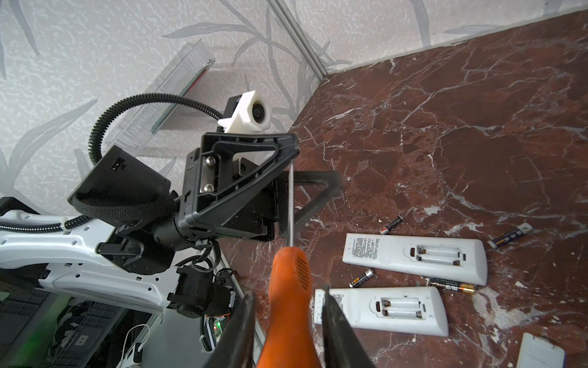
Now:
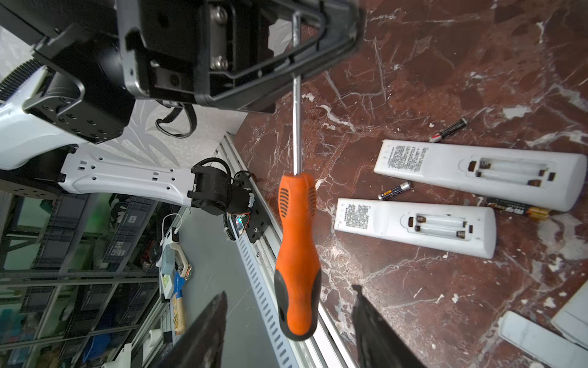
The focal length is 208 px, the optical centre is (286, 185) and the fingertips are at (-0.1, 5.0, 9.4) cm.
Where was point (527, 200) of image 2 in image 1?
[456, 278]
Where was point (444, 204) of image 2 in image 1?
[401, 287]
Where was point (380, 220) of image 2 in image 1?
[353, 308]
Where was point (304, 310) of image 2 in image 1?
out of view
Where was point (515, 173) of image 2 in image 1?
[443, 256]
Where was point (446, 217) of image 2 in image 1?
[404, 299]
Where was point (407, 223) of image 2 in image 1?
[375, 308]
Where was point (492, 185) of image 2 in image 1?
[430, 266]
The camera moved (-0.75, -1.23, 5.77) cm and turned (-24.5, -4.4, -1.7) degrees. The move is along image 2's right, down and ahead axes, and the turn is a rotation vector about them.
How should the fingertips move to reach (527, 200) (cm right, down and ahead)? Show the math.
Same point in image 1: (456, 278)
Lens distortion: small
Corrected for the turn = (456, 278) rotated by (24.5, 4.4, 1.7) degrees = (464, 191)
Parallax in x = 464 − 527 = -63 px
Pixels from centre = 464 − 286 = 178 px
Depth = (focal length × move right − pixels from centre × move ahead) / parallax = (208 × (-0.75) − 178 × 5.77) / (-63) = (-156 − 1027.06) / (-63) = -1183.06 / (-63) = 18.8 cm
Right of the camera ≈ 22.0 cm
Down from the camera ≈ 1.3 cm
Offset = (right, down, depth) − fingertips = (22.0, 1.3, 18.8) − (-0.1, 5.0, 9.4) = (22.1, -3.7, 9.4) cm
Between the fingers? no
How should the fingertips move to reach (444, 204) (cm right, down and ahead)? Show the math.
Same point in image 1: (401, 287)
Lens distortion: small
Corrected for the turn = (401, 287) rotated by (24.5, 4.4, 1.7) degrees = (407, 196)
Parallax in x = 407 − 444 = -37 px
Pixels from centre = 407 − 286 = 121 px
Depth = (focal length × move right − pixels from centre × move ahead) / parallax = (208 × (-0.75) − 121 × 5.77) / (-37) = (-156 − 698.17) / (-37) = -854.17 / (-37) = 23.1 cm
Right of the camera = (x − centre x) × depth / focal length = (444 − 286) × 23.1 / 208 = 17.5 cm
Down from the camera = (y − centre y) × depth / focal length = (204 − 185) × 23.1 / 208 = 2.1 cm
Offset = (right, down, depth) − fingertips = (17.5, 2.1, 23.1) − (-0.1, 5.0, 9.4) = (17.6, -2.9, 13.7) cm
Between the fingers? no
